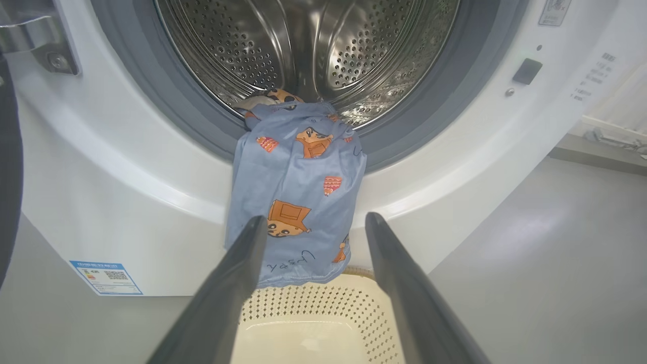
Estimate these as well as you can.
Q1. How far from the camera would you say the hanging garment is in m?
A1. 0.247 m.

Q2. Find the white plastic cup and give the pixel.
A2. Not visible.

